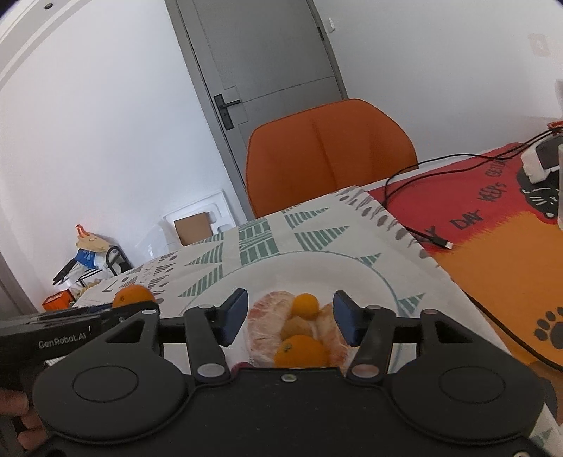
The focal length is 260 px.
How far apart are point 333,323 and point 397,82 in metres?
1.091

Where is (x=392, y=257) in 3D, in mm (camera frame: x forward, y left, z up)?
(266, -111, -26)

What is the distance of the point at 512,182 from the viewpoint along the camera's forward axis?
315 millimetres

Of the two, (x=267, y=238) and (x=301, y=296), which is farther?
(x=267, y=238)

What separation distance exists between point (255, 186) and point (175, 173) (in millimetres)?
1146

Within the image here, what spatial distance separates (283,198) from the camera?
2.206 feet

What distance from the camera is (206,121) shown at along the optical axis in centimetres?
144.6

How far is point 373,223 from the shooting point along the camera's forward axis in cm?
33.2

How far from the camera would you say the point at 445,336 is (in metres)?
0.073

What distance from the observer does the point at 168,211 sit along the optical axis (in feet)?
5.412

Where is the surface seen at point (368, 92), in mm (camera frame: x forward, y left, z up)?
(1200, -419, 741)

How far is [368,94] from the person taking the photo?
121.8 cm

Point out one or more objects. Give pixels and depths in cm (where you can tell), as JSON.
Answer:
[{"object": "black cable", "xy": [432, 238]}, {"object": "plate", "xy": [281, 270], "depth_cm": 26.9}, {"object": "red-orange mat", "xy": [493, 218], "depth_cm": 26.7}]

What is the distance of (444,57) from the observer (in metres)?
0.577

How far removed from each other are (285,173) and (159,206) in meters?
1.282

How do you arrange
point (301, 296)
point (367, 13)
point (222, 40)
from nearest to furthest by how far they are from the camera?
point (301, 296), point (367, 13), point (222, 40)

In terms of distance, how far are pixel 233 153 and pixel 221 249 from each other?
4.165 feet

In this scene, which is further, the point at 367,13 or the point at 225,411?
the point at 367,13
